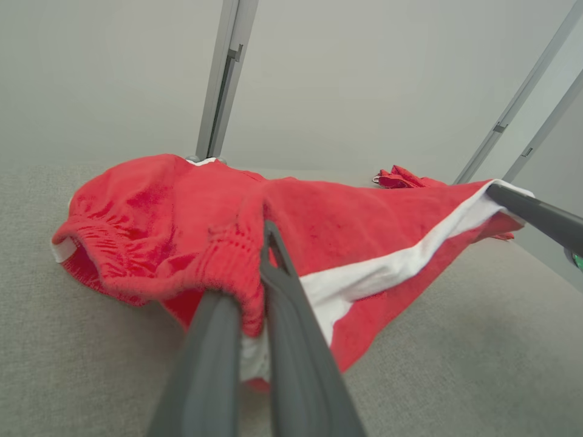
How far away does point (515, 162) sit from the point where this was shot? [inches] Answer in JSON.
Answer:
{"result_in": 47.4}
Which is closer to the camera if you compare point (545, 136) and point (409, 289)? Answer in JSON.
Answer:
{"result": "point (409, 289)"}
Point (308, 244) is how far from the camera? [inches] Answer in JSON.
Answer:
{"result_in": 6.3}
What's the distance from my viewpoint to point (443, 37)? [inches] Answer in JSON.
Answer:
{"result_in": 32.0}
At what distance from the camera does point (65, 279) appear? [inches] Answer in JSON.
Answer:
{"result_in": 7.7}
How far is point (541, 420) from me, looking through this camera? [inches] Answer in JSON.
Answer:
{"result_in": 10.2}
